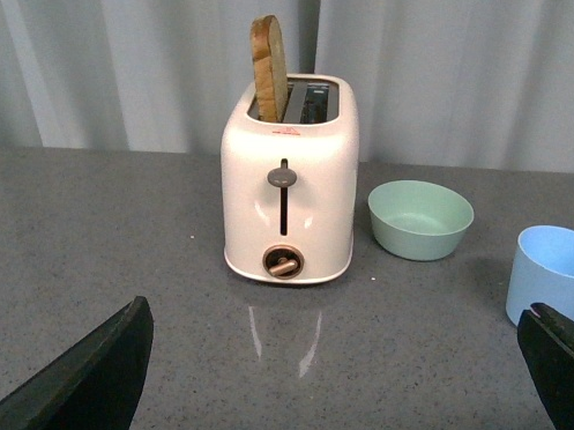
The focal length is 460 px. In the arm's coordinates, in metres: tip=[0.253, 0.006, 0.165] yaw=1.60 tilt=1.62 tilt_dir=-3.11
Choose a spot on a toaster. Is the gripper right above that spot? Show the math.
Toaster: at (289, 171)
Spot straight below the gripper: below the picture
Error right in the picture ≈ -0.006 m
Error up in the picture ≈ 0.268 m
Picture right, in the arm's axes = (cos(yaw), sin(yaw)) = (cos(1.60), sin(1.60)) = (-0.029, 1.000)
Picture up, in the arm's axes = (-sin(yaw), cos(yaw)) = (-1.000, -0.029)
Move = error right × picture right + error up × picture up = -0.006 × (-0.029, 1.000) + 0.268 × (-1.000, -0.029) = (-0.268, -0.014) m
Target = tip + move = (0.253, 0.006) + (-0.268, -0.014) = (-0.015, -0.008) m
Length of the move = √((-0.268)² + (-0.014)²) = 0.268 m
Lined up (within 0.02 m)? 0.268 ≥ 0.02, so no
